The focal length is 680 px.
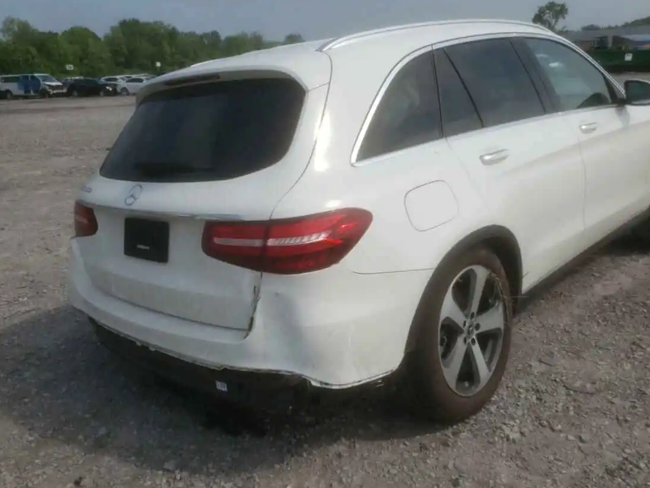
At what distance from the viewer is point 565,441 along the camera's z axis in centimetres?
290

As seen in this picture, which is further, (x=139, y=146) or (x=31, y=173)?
(x=31, y=173)

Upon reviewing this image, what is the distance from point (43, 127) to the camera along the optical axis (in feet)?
72.9

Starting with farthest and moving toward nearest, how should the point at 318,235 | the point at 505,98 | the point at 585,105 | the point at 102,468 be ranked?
1. the point at 585,105
2. the point at 505,98
3. the point at 102,468
4. the point at 318,235

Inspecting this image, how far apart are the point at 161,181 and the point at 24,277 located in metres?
3.36

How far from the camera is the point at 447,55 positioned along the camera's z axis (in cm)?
330

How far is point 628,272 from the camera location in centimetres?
493

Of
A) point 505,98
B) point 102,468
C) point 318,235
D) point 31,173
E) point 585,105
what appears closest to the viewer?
point 318,235

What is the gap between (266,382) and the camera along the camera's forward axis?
2505 millimetres

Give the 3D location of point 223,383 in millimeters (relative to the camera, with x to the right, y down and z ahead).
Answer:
(-393, 540, 2618)

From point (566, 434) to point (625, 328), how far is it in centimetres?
130

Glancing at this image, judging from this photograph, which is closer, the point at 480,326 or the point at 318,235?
the point at 318,235

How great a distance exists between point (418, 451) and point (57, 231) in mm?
5418

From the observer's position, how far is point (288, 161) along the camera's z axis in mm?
2546

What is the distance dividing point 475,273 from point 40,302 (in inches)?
135

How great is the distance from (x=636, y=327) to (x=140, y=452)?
288 cm

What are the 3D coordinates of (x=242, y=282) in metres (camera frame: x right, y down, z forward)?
(-0.30, 0.14, 2.50)

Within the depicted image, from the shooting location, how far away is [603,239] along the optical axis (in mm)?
4345

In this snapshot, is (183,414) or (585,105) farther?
(585,105)

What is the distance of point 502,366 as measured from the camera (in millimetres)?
3250

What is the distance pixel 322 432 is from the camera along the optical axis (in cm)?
310

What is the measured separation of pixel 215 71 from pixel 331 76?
1.78ft

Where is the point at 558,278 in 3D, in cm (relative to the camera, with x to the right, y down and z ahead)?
(137, 20, 397)
